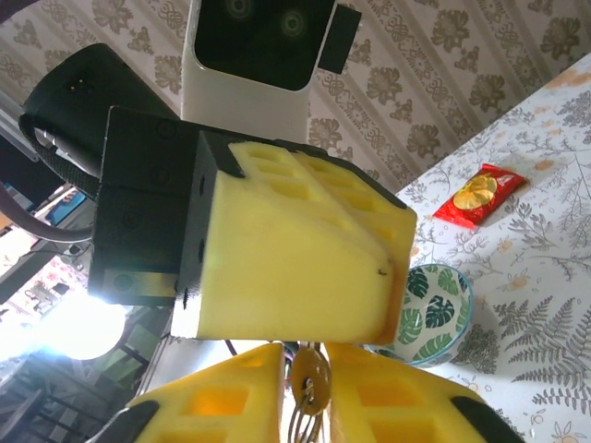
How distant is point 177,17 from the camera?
0.61 m

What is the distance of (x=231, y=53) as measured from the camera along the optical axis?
114 millimetres

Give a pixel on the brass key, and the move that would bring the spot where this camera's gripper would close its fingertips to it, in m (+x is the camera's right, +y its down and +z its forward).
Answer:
[311, 380], offset (0.002, 0.002, -0.009)

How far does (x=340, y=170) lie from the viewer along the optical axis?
0.360ft

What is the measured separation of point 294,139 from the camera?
136 mm

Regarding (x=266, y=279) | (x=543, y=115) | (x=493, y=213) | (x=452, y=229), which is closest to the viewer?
(x=266, y=279)

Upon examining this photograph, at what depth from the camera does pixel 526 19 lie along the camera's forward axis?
24.31 inches

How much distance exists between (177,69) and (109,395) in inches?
117.86

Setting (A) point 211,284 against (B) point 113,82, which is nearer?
(A) point 211,284

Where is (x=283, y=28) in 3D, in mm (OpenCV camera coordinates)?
(-5, -62, 116)

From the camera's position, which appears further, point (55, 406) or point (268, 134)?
point (55, 406)

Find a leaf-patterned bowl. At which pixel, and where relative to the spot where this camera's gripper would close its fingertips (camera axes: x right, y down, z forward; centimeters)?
(434,309), offset (15.3, 6.4, 31.3)

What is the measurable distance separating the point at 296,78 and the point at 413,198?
1.766 ft

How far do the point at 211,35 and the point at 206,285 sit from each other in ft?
0.27

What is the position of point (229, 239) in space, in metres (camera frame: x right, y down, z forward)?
(-0.013, 0.003, 0.066)

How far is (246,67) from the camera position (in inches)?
4.65

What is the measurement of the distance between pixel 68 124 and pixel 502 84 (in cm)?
73.0

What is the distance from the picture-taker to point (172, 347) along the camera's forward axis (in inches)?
35.51

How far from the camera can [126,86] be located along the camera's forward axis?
0.18 meters
